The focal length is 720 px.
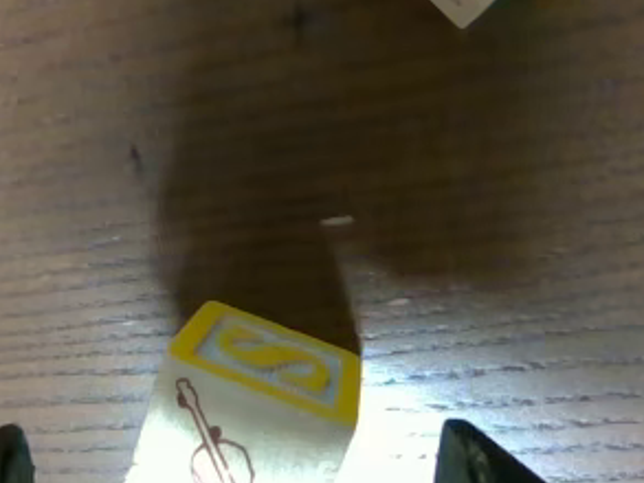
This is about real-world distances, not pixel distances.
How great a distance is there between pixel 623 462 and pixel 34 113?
0.122 metres

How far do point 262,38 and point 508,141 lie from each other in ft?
0.146

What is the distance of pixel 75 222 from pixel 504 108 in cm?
7.9

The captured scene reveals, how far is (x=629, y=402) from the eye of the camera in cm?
12.9

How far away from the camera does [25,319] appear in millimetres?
135

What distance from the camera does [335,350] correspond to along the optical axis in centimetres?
12.9

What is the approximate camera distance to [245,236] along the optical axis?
0.421 feet

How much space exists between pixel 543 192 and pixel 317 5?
4.9cm

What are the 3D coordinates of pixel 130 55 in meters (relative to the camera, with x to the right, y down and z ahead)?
(-0.034, -0.033, 0.123)

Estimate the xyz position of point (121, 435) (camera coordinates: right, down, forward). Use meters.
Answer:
(-0.040, 0.039, 0.138)

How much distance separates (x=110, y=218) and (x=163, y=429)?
0.045 metres

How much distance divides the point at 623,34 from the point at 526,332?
0.051 m

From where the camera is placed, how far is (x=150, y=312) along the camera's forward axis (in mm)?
133

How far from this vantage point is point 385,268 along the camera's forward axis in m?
0.128

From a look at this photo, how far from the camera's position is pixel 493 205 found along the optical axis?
0.124 meters

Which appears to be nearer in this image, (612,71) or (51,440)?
(612,71)

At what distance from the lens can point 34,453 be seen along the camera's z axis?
14.1 cm

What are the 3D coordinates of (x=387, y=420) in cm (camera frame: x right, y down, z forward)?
(1.1, 3.2, 13.3)

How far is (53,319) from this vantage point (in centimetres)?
13.5
